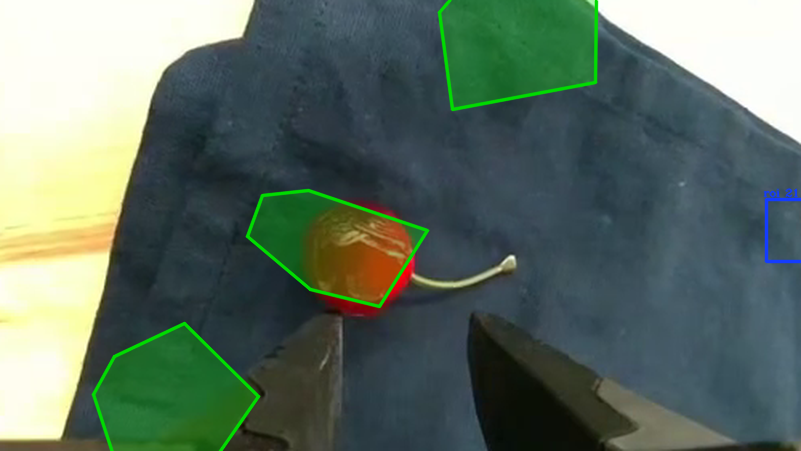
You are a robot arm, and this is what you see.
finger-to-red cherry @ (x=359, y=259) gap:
2.3 centimetres
